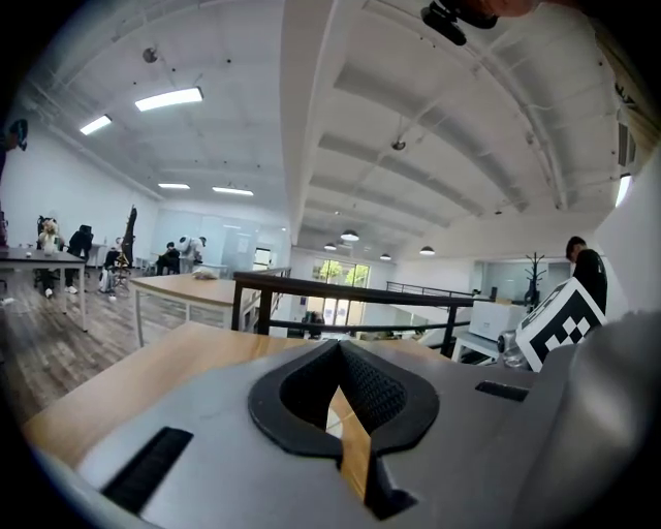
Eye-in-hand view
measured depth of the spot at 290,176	1.80 m
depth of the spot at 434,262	5.75 m
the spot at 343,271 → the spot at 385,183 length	3.92 m
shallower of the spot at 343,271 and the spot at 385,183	The spot at 385,183
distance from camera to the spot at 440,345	1.13 m
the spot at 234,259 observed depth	4.69 m
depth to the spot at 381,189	4.34 m
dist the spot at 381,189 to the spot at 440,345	4.42 m
